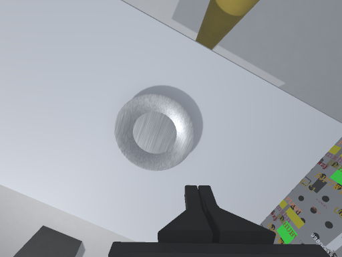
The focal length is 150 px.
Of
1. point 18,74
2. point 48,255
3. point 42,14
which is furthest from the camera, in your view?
point 48,255

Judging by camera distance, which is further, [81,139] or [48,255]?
[48,255]

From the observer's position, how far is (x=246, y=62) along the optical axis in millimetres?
1064

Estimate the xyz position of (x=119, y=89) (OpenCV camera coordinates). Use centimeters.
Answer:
(-10.3, -7.7, 30.0)

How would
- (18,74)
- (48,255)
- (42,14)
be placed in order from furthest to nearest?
(48,255) > (18,74) > (42,14)

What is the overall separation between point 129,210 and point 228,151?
29.4 centimetres

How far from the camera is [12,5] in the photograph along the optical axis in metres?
0.27

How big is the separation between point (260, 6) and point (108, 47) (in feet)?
3.82

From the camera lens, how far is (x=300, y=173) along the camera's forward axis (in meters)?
0.33

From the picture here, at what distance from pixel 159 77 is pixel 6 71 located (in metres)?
0.31

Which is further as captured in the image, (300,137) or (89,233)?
(89,233)

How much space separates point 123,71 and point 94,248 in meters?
2.22

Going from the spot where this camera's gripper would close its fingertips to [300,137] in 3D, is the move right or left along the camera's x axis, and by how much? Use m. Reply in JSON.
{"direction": "right", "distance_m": 0.248}

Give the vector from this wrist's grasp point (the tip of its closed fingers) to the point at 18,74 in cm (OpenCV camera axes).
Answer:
(-33.0, -15.5, 19.4)

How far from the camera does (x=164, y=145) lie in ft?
1.07

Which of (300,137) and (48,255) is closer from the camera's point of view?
(300,137)

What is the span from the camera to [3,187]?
5.052ft

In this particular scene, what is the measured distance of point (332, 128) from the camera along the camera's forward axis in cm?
29.8

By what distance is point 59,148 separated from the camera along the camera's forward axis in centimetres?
34.8

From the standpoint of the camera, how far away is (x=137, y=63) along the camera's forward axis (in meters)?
0.28

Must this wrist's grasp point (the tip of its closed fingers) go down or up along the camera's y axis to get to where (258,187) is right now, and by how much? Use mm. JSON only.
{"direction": "down", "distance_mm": 90}

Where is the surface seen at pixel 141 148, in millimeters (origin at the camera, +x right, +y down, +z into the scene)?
(-65, 45, 332)

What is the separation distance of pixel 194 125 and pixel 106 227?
375mm

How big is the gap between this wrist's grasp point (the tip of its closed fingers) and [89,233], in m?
2.12

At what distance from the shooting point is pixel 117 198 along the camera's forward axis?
0.38 meters

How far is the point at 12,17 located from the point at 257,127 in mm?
509

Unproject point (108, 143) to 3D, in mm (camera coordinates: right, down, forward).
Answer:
(-141, 34, 337)
